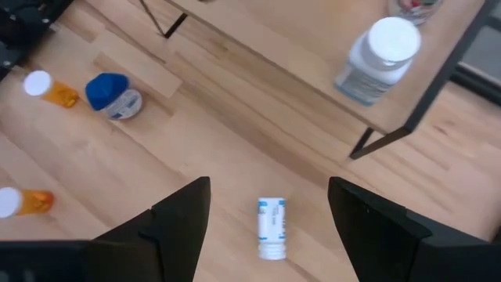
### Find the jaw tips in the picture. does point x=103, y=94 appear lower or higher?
Higher

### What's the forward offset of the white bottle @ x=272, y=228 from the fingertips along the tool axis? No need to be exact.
About 7 inches

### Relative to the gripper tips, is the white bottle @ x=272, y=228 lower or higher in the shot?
Lower

